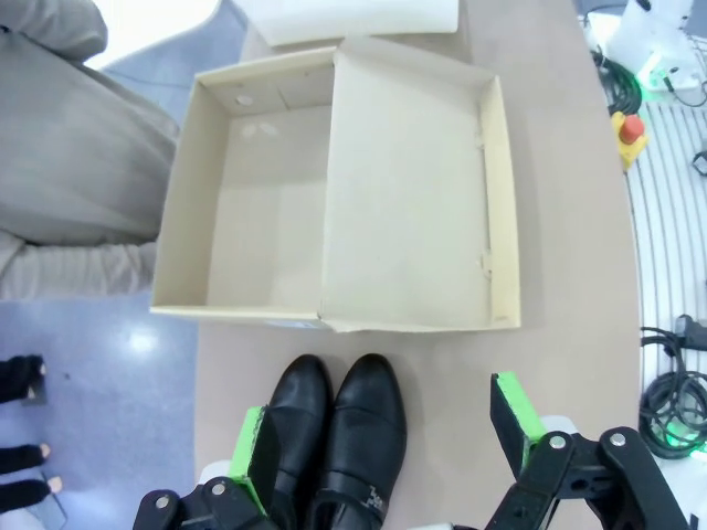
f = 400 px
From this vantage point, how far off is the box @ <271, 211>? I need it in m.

~0.553 m

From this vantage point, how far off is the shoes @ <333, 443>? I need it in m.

~0.417 m

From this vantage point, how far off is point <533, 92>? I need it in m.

~0.505 m

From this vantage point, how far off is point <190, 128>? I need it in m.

~0.490 m

